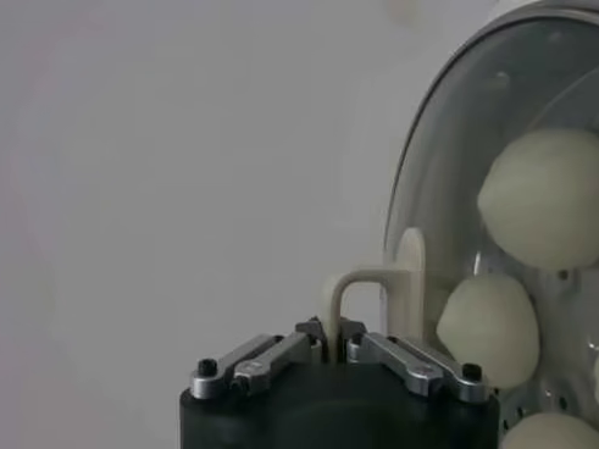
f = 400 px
point <312, 247> distance from viewpoint	539 millimeters
viewer distance to point <316, 32>	523 millimeters
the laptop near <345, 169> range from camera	not visible
front-most of point <48, 404>, the lid near <530, 208>	the lid near <530, 208>
